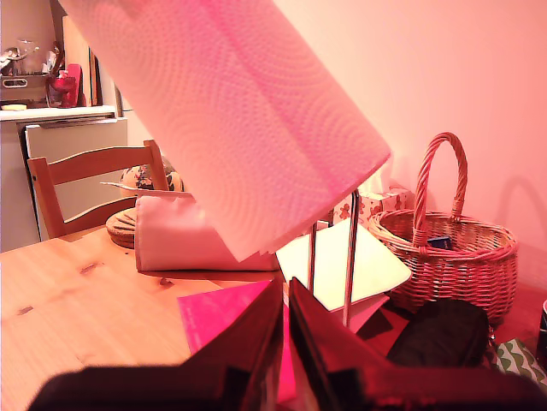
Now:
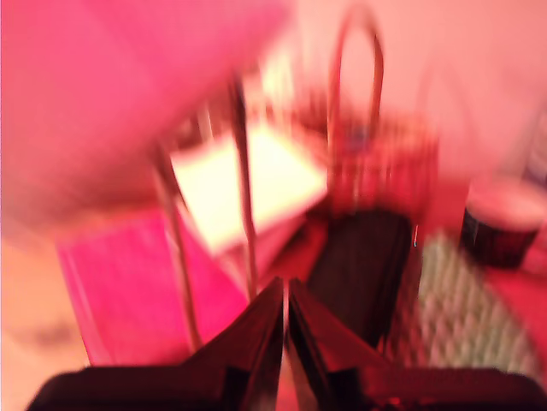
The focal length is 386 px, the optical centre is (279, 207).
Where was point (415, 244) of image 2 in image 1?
[492, 342]
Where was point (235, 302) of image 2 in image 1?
hidden
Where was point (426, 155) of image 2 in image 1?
[506, 261]
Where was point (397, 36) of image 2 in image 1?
[482, 155]
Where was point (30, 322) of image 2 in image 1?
[155, 353]
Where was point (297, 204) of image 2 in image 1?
[383, 289]
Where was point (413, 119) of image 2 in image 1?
[494, 228]
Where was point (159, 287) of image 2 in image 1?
hidden
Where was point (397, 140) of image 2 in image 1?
[478, 243]
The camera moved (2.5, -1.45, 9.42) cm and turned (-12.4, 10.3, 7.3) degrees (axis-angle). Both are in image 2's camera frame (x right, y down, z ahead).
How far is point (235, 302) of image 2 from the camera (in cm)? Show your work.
In image 1: hidden, so can't triangulate
Depth ≈ 40.3 cm
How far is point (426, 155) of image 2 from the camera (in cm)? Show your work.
In image 1: (506, 261)
Lens distortion: small
With the camera's turn undone = (506, 261) rotated by (12.4, -10.3, -7.3) degrees = (420, 153)
Disparity in x = 420 - 426 = -6 px, too small to triangulate
Depth ≈ 46.5 cm
